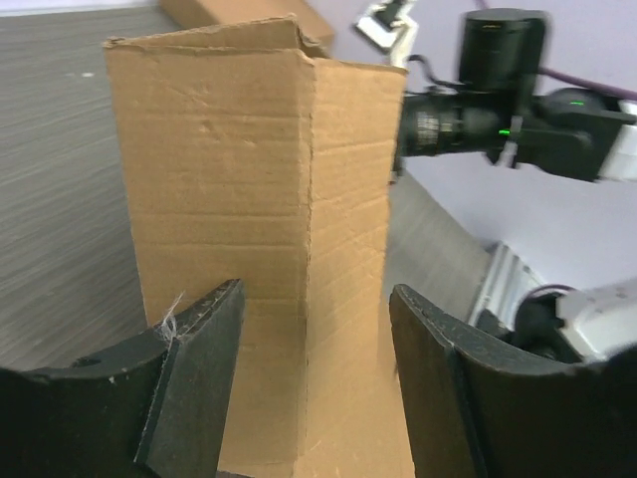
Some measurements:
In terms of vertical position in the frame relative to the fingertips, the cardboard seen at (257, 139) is further up.
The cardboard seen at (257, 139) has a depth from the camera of 130 millimeters.
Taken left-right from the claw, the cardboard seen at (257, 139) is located 18 millimeters to the left.
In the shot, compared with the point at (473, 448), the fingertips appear higher.
